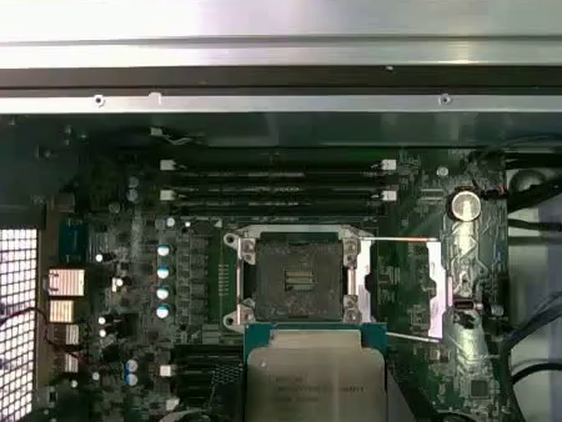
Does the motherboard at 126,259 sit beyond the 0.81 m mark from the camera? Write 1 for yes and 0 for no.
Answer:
0
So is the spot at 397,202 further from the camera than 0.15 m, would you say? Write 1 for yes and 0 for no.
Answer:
1
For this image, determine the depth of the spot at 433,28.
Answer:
around 0.361 m
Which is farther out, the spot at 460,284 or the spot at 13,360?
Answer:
the spot at 460,284
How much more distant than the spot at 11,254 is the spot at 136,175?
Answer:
around 0.060 m
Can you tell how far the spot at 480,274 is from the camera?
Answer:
around 0.337 m
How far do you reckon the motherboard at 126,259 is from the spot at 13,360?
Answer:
around 0.091 m
